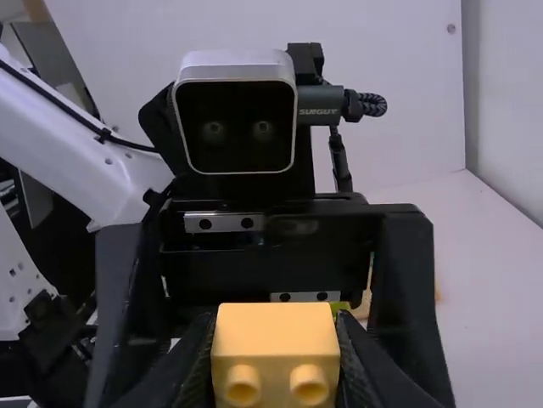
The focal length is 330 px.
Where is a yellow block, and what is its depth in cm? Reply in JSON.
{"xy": [275, 332], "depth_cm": 8.4}
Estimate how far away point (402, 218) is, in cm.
13.3
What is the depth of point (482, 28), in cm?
63.0
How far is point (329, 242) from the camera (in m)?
0.148
